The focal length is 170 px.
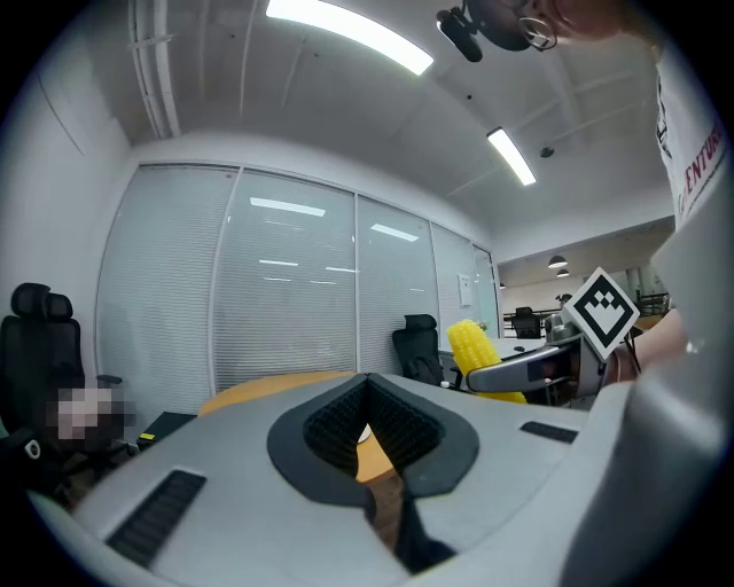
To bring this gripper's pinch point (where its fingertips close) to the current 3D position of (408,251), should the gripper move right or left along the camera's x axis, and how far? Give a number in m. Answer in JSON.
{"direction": "right", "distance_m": 0.459}

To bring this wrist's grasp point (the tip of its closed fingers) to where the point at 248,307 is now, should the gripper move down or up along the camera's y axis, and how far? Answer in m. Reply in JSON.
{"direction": "down", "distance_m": 0.058}

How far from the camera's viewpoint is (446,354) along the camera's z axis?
1638mm

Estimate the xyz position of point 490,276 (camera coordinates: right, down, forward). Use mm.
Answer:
(2425, -293, 2970)

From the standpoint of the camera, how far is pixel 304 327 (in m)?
1.23

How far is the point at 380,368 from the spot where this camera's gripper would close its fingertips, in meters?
1.49

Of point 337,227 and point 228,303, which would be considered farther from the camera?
point 337,227

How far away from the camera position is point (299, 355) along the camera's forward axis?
1177 mm

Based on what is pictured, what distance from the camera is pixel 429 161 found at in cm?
245.7

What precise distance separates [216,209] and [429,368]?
7.038 feet

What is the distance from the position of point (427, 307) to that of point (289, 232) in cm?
155.9

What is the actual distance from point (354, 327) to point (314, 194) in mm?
1245

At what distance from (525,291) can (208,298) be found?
5.86 metres

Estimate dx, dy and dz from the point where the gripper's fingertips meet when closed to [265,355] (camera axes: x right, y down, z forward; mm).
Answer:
(-711, 395, 955)

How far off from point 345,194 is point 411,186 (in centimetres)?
109.8

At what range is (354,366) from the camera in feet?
4.48

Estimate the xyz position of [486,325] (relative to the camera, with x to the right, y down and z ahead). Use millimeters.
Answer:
(1106, 307, 1392)

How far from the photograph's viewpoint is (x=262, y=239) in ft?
3.81

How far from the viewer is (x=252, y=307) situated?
3.528 feet

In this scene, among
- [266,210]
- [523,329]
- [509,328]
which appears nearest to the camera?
[266,210]

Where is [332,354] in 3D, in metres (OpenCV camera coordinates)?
(-0.270, 0.494, 1.291)

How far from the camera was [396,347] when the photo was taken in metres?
1.46

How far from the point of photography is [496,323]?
284.0 centimetres

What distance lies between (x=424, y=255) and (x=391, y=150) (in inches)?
64.44

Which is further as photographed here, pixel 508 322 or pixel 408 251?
pixel 508 322

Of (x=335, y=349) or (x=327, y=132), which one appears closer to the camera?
(x=335, y=349)

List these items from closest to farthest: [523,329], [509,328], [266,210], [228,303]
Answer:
[228,303]
[266,210]
[523,329]
[509,328]
